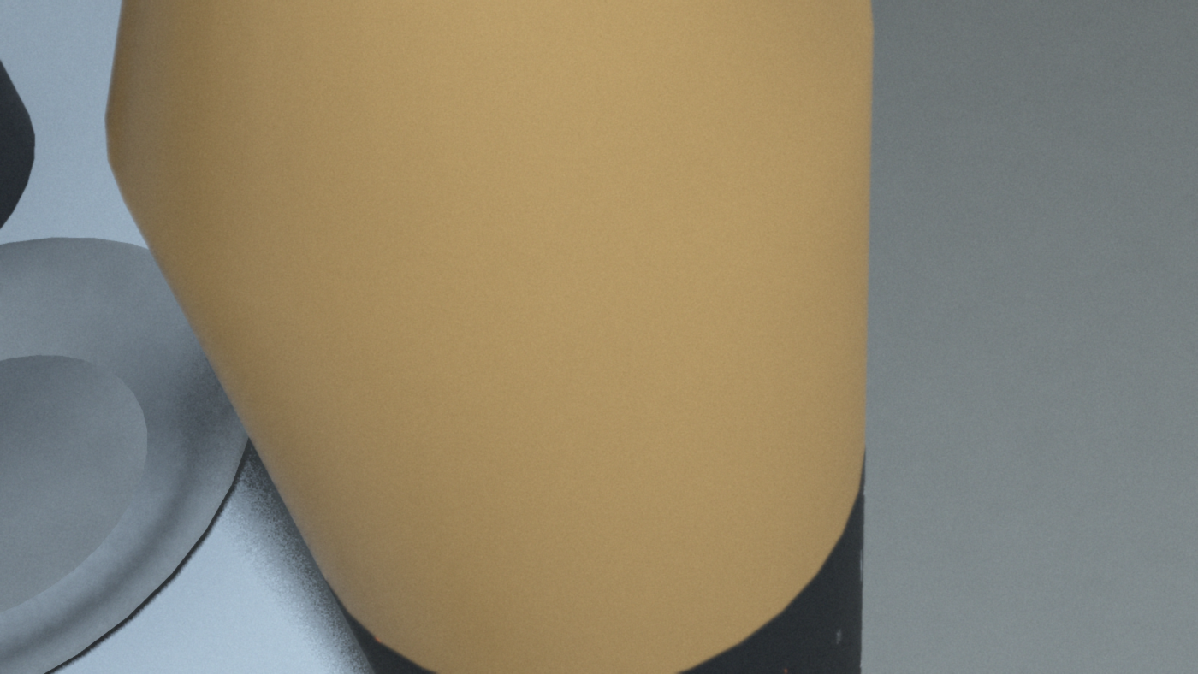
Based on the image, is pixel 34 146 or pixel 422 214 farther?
pixel 34 146

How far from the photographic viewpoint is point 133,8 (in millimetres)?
142

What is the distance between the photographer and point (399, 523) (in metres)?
0.16

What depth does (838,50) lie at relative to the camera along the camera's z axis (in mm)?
145

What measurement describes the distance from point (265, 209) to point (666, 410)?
0.152ft

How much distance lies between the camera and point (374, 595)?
0.19m

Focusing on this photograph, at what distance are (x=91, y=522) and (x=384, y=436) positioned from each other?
0.965 ft

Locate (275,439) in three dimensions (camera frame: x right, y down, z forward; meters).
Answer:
(-0.038, 0.012, 0.165)

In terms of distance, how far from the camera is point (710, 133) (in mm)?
133

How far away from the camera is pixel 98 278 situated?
0.46 m

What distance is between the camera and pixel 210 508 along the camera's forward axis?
390 millimetres

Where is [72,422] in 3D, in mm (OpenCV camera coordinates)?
(-164, 26, 439)

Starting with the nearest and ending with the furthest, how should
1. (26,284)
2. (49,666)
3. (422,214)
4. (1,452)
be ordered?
(422,214) → (49,666) → (1,452) → (26,284)

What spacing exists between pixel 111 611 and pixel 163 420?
0.245ft

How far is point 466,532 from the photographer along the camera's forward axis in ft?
0.53

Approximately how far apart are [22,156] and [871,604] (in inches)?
31.70

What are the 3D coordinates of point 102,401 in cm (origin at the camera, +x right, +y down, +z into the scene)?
(-15.6, 2.0, 44.3)

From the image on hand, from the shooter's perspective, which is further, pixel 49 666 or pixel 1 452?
pixel 1 452

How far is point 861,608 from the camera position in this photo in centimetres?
24.3

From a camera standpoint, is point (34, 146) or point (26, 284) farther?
point (34, 146)

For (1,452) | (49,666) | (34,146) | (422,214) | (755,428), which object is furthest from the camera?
(34,146)

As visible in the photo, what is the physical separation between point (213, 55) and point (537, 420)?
0.05 metres
